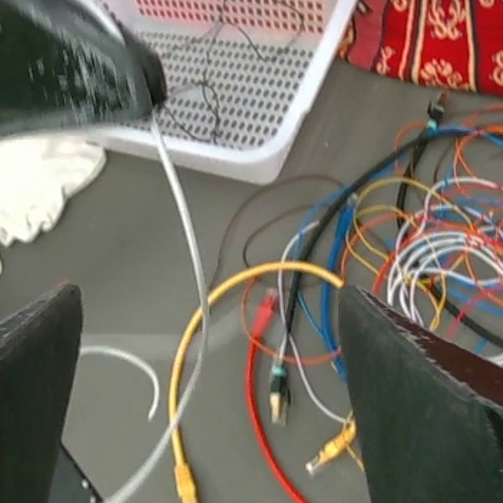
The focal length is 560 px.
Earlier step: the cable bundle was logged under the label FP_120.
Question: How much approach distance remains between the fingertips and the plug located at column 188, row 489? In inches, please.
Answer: 1.5 inches

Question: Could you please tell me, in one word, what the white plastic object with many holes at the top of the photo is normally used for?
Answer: Storage

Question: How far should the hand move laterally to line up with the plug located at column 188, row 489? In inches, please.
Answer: left: 0.9 inches

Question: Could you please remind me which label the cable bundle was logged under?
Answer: The cable bundle was logged under the label FP_120.

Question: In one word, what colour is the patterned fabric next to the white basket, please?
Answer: Red

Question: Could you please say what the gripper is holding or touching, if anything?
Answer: A thin white cable

